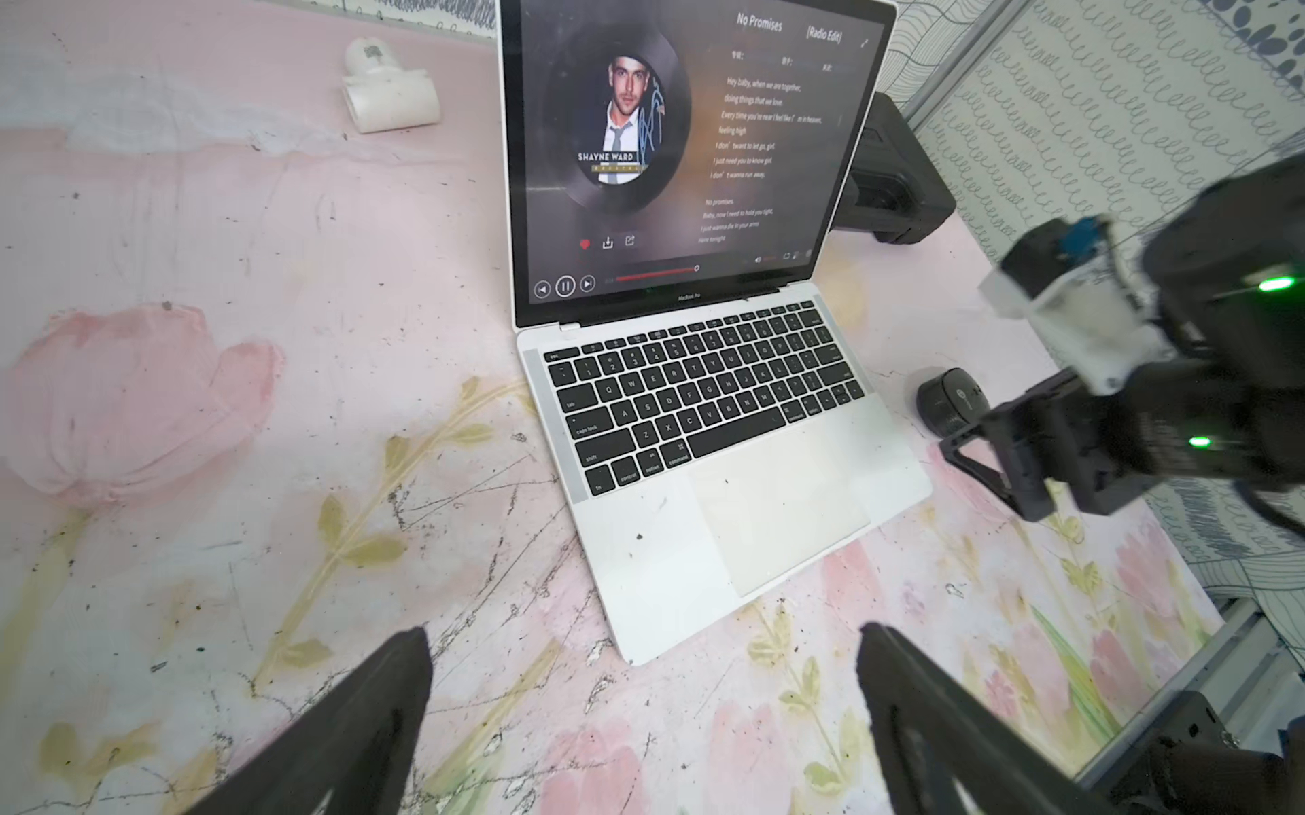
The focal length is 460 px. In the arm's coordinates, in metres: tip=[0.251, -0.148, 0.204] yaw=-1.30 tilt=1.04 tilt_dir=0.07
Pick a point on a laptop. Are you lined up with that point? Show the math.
Laptop: at (686, 111)
Going straight down, the gripper lands at: (532, 676)
Offset right in the image ≈ 0.045 m
Offset up in the image ≈ 0.297 m
Image right, in the arm's axes = (cos(yaw), sin(yaw)) = (cos(-1.30), sin(-1.30)) = (0.267, -0.964)
Image up, in the arm's axes = (-sin(yaw), cos(yaw)) = (0.964, 0.267)
Move = offset right × image right + offset up × image up = 0.045 × (0.267, -0.964) + 0.297 × (0.964, 0.267) = (0.298, 0.036) m
Goal = tip + move = (0.251, -0.148) + (0.298, 0.036) = (0.549, -0.112) m
Distance to move = √(0.298² + 0.036²) = 0.300 m
Lined up (within 0.02 m)? 0.300 ≥ 0.02, so no
